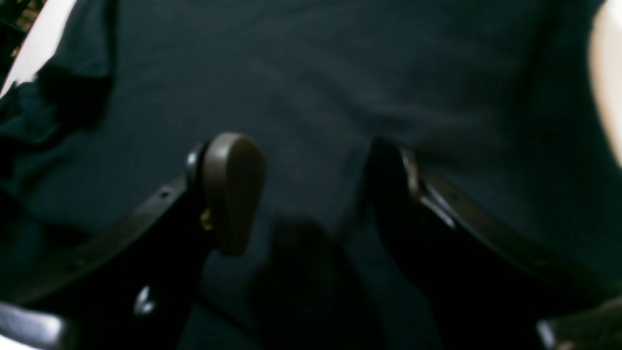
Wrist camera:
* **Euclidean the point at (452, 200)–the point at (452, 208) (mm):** 3
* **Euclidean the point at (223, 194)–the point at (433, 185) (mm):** 59
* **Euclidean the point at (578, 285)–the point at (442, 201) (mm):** 29
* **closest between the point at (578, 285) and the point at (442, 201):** point at (578, 285)
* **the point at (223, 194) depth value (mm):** 76
